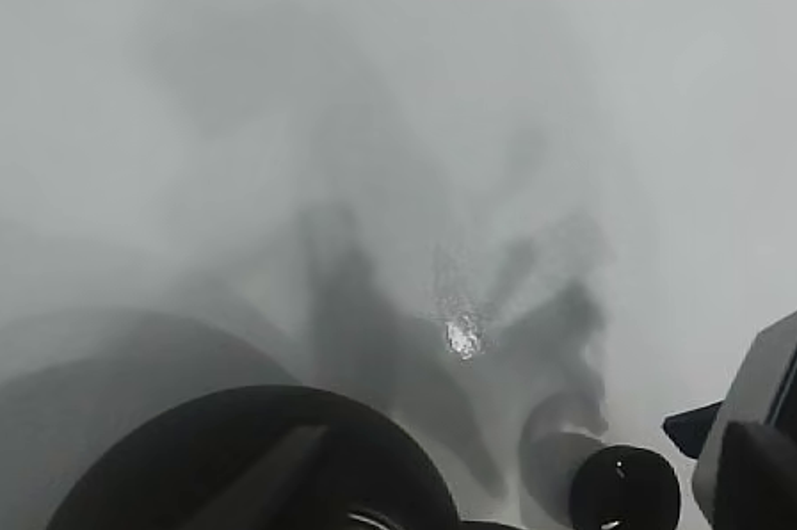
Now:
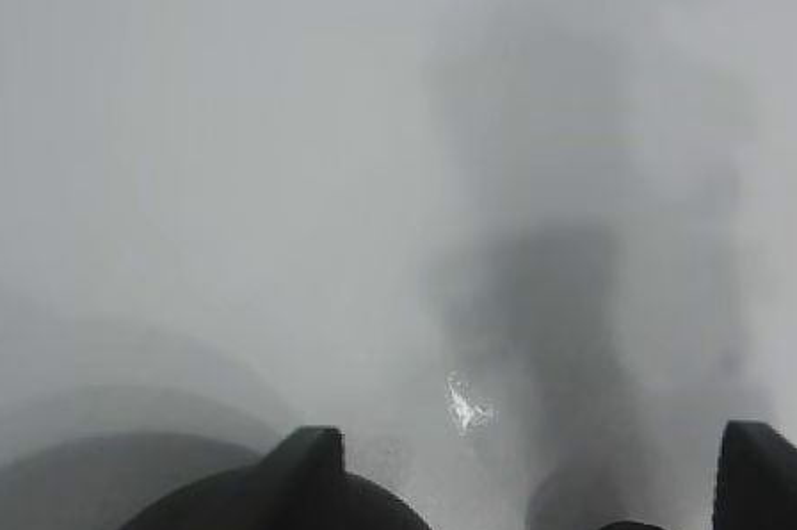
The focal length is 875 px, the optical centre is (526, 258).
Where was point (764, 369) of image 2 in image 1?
[757, 295]
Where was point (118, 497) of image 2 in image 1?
[107, 423]
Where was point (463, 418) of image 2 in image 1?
[455, 345]
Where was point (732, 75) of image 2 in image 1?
out of view
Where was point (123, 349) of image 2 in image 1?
[106, 275]
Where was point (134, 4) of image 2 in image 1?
out of view
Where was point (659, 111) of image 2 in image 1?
[653, 31]
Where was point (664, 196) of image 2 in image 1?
[658, 120]
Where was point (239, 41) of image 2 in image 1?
out of view
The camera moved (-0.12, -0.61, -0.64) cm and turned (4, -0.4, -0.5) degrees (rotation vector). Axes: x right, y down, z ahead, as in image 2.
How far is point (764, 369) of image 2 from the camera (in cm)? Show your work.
In image 1: (757, 295)
Lens distortion: small
With the camera's turn undone = (757, 295) rotated by (-4, 0.4, 0.5) degrees = (764, 359)
Disparity in y = 359 - 369 = -10 px
Pixels from centre = 359 - 258 = 101 px
Depth = (focal length × move down - pixels from centre × move ahead) / disparity = (875 × (-0.61) - 101 × (-0.64)) / (-10) = (-533.75 - (-64.64)) / (-10) = -469.11 / (-10) = 46.9 cm
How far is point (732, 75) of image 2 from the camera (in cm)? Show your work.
In image 1: out of view, so can't triangulate
Depth by eye ≈ 49.5 cm
